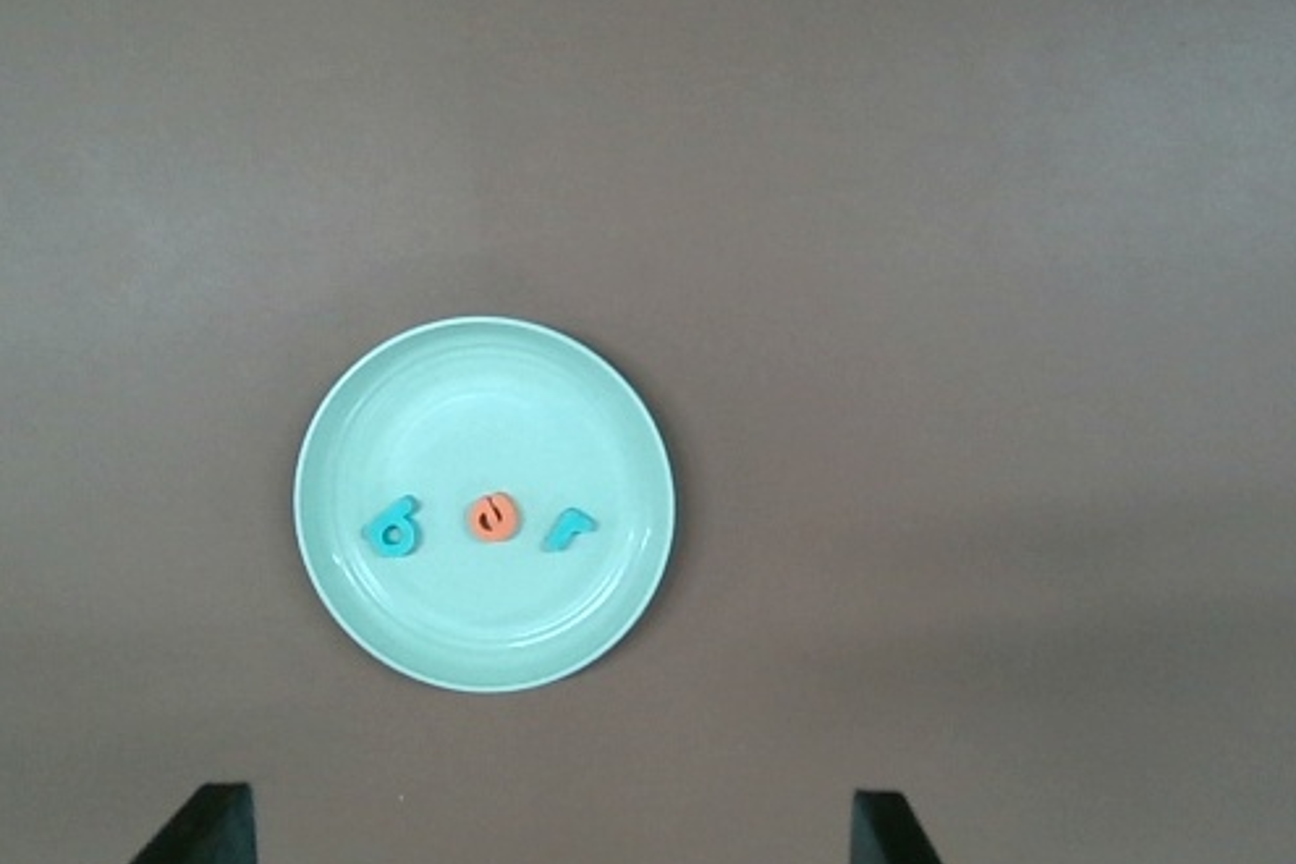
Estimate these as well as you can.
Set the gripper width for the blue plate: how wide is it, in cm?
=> 20.0 centimeters.
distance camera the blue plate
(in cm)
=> 54.6 centimeters.
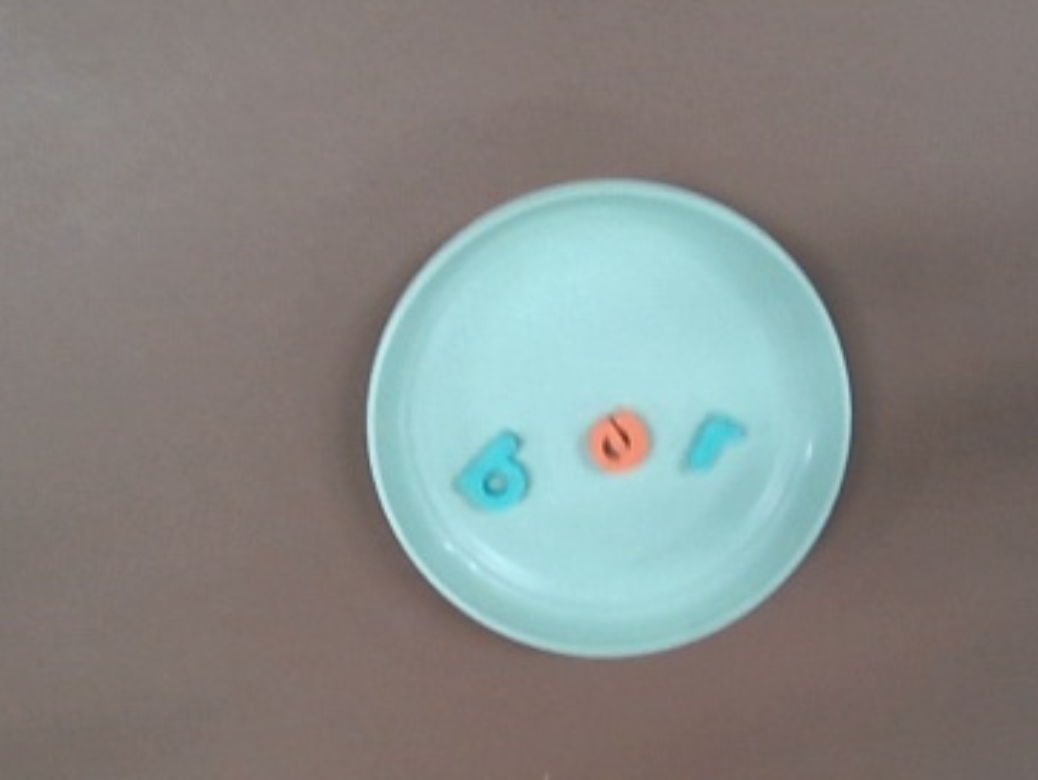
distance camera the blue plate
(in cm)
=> 47.2 centimeters.
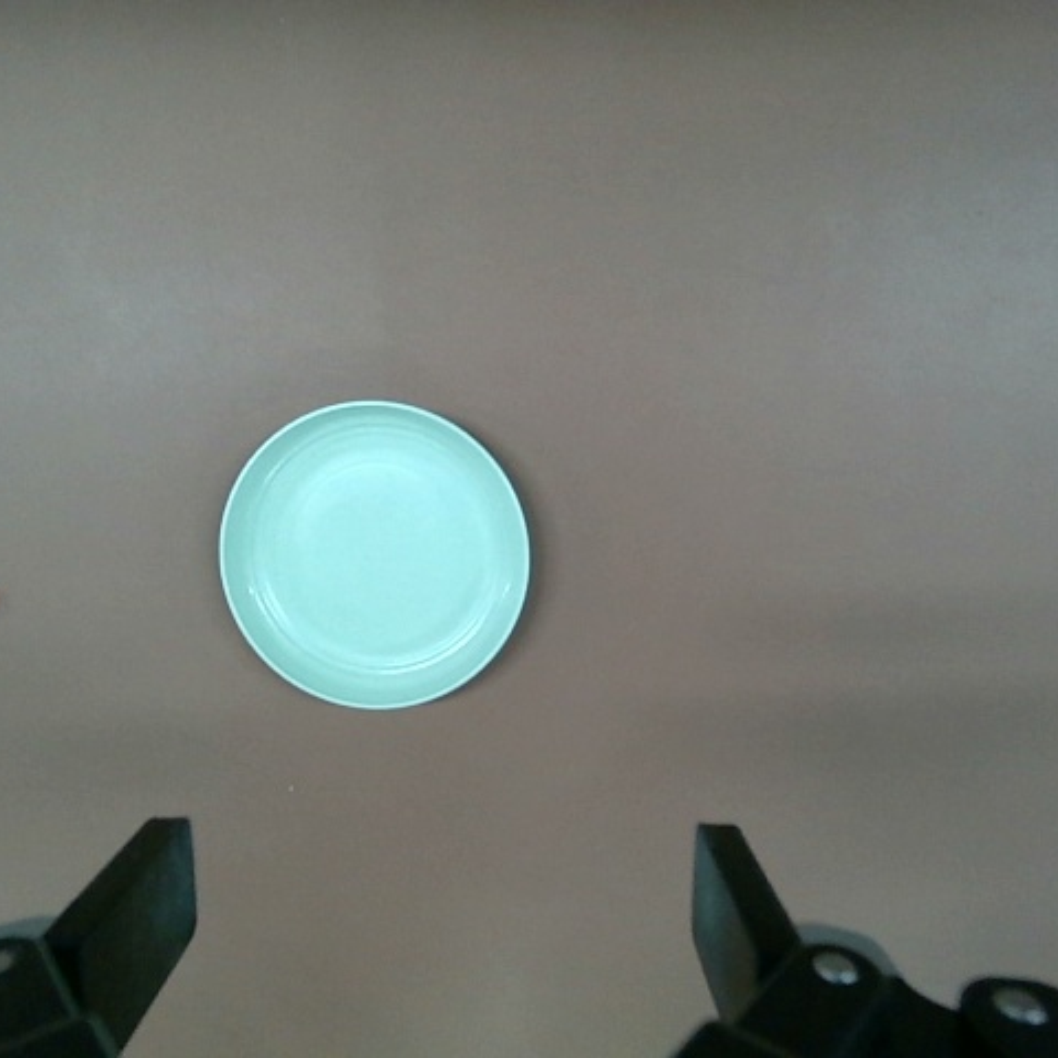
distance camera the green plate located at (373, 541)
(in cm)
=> 56.4 centimeters.
